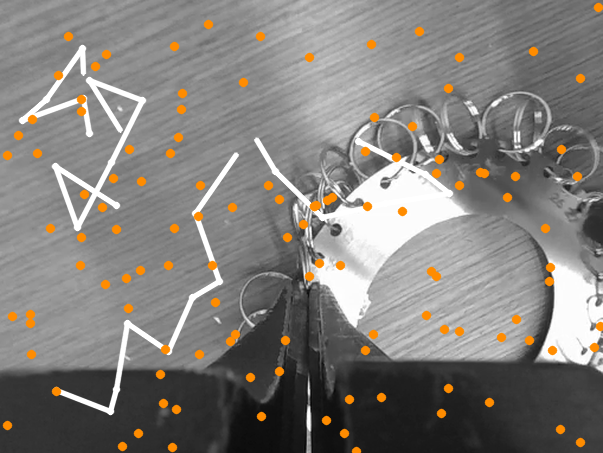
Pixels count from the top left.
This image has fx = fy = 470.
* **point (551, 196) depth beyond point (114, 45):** 1.2 inches
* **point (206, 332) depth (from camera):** 6.7 inches
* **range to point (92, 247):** 6.1 inches
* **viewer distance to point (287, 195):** 6.4 inches
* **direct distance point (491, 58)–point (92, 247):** 6.0 inches
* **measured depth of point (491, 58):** 6.4 inches
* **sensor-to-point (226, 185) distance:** 6.2 inches
